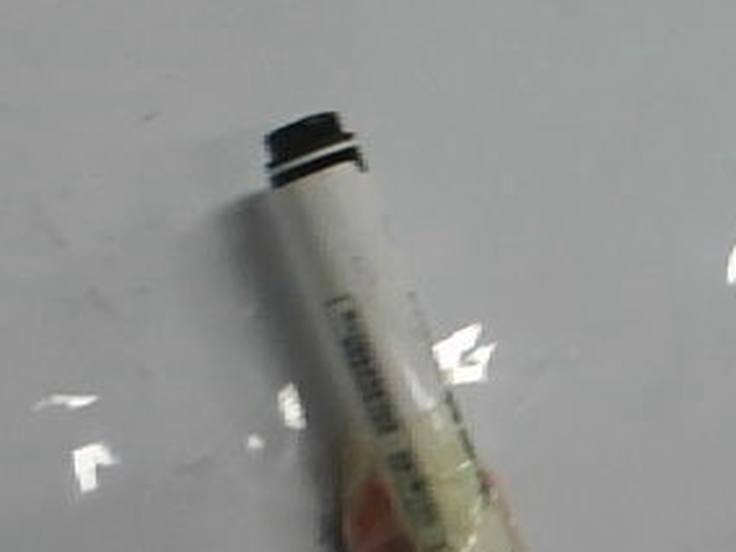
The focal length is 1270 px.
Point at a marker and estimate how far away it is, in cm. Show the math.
Location: (322, 198)
Endpoints: (403, 519), (487, 485)
Size in the image = √((487 − 403)² + (519 − 485)²) = 91 px
Actual size ≈ 1.5 cm
Distance from the camera = focal length × actual size ÷ size in the image = 1270 × 1.5 ÷ 91 = 20.9 cm
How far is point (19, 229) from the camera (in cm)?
20.0
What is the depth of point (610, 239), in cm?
24.4
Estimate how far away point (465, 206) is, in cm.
23.2
